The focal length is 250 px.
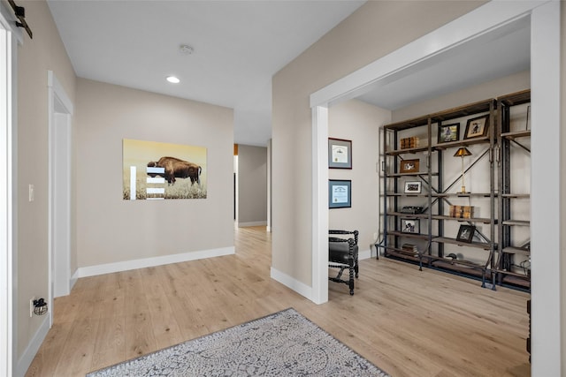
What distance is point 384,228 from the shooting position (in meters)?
4.40

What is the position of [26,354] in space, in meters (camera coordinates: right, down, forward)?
(-1.70, 1.11, 1.70)

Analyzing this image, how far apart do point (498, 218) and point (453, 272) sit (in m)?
0.95

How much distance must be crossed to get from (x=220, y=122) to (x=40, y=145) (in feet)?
9.29

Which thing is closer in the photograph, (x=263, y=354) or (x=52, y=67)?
(x=263, y=354)

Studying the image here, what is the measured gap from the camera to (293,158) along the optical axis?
9.95ft

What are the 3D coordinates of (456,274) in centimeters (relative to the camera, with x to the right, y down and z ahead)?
(241, 119, 353)

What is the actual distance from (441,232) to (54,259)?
5145 mm

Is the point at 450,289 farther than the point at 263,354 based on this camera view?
Yes

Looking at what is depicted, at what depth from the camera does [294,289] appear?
2971 millimetres

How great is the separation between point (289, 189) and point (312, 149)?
0.63m

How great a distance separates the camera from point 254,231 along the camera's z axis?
7336mm

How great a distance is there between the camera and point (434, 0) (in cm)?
164

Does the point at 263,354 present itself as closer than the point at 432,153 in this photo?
Yes

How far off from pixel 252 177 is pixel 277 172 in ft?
17.3

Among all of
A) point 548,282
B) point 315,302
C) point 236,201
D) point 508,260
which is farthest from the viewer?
point 236,201

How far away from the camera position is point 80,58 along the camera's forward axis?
2959 mm

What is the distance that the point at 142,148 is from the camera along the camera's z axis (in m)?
3.86

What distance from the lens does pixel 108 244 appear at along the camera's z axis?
362 centimetres

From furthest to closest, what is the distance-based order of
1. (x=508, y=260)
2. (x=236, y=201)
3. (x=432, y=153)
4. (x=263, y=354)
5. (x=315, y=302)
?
(x=236, y=201) → (x=432, y=153) → (x=508, y=260) → (x=315, y=302) → (x=263, y=354)

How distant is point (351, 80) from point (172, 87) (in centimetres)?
276

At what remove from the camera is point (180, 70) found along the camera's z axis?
10.6 feet

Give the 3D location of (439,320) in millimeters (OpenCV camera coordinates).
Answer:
(1402, 1183, 2289)
